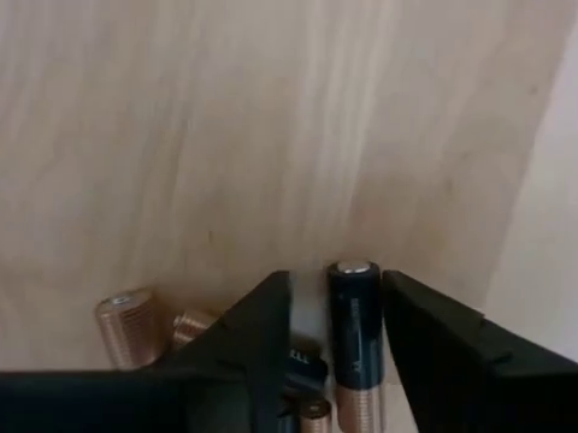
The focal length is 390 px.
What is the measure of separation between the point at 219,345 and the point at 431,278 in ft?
0.203

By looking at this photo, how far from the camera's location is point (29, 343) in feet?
0.305

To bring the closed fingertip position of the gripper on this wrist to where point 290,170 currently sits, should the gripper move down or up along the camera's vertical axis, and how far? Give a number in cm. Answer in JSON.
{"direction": "up", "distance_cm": 3.0}

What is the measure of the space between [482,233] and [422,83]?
4.2cm

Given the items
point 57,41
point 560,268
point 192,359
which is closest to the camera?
point 192,359

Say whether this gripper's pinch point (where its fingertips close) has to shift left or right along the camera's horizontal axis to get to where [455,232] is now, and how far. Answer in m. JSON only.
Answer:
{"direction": "right", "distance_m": 0.031}

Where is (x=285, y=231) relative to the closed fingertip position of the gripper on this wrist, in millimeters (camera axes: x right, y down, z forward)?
(-13, -16, -14)

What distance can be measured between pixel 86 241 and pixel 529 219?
11.1cm

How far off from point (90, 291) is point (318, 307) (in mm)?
55

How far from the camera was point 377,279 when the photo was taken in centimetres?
9.5

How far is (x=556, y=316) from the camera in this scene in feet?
0.359

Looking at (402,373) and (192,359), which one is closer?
(192,359)

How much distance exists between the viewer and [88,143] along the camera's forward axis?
8.5cm

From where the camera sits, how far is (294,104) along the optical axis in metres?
0.089

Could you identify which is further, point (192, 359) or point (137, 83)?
point (137, 83)

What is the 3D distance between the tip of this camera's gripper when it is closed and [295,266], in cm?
1.7

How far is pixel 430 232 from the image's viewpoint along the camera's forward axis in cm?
9.9

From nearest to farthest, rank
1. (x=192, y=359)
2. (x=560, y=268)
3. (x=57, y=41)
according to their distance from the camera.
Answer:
(x=192, y=359) → (x=57, y=41) → (x=560, y=268)

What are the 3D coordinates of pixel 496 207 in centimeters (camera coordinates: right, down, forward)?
(5.4, -0.2, 10.0)

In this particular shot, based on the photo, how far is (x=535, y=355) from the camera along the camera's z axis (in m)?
0.061

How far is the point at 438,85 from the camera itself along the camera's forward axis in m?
0.091

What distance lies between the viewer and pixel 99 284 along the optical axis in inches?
3.62

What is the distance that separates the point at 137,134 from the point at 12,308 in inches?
1.99

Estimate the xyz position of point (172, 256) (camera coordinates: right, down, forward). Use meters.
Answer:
(-0.027, 0.010, 0.093)

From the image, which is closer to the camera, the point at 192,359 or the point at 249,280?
the point at 192,359

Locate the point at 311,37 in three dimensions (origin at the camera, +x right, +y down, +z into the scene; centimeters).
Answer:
(0.5, -3.9, 8.6)

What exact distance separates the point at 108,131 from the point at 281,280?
0.052 metres
